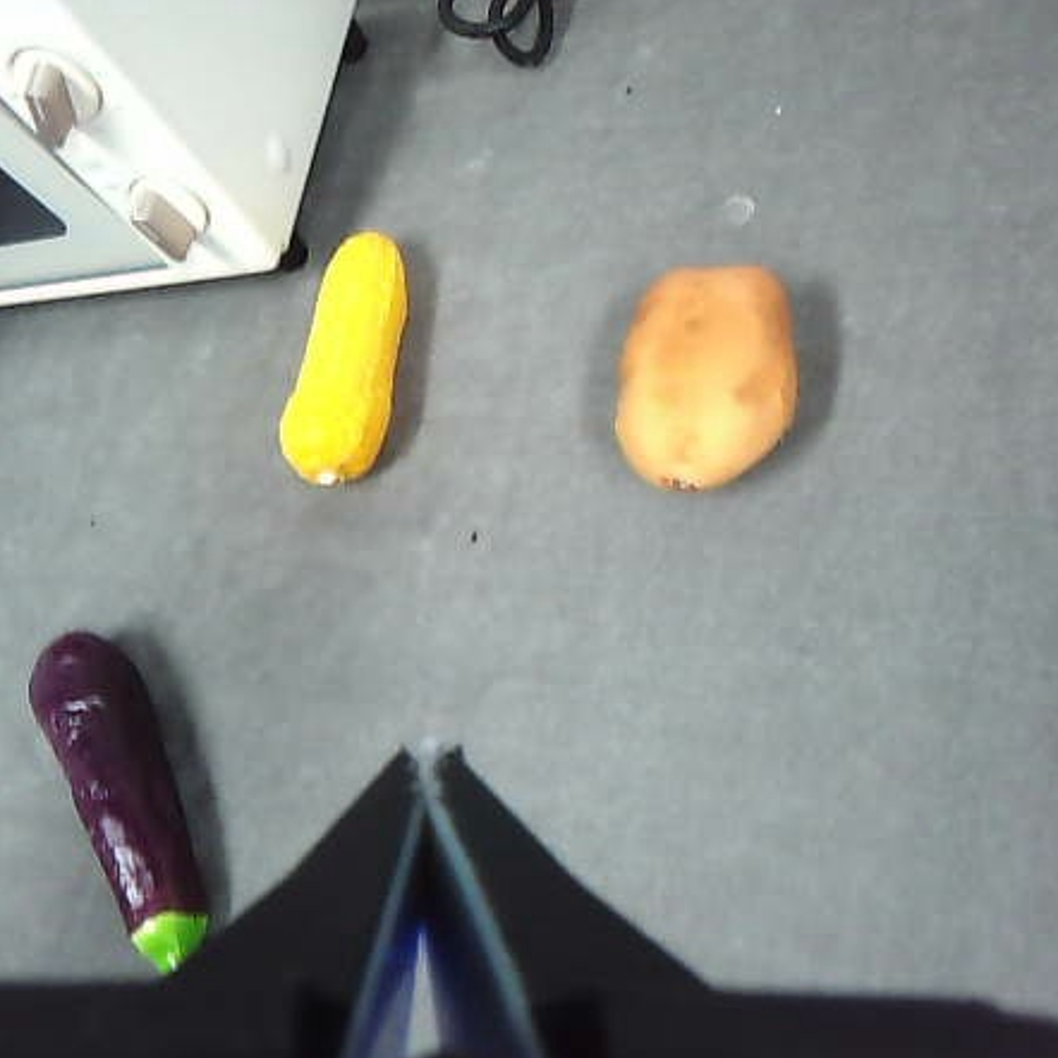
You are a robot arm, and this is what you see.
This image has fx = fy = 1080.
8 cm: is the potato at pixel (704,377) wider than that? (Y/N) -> N
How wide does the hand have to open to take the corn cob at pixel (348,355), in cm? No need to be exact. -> It measures about 4 cm.
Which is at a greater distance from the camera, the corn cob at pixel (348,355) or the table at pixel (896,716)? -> The corn cob, by depth.
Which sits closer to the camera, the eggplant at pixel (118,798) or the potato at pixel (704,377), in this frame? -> The nearer one is the potato.
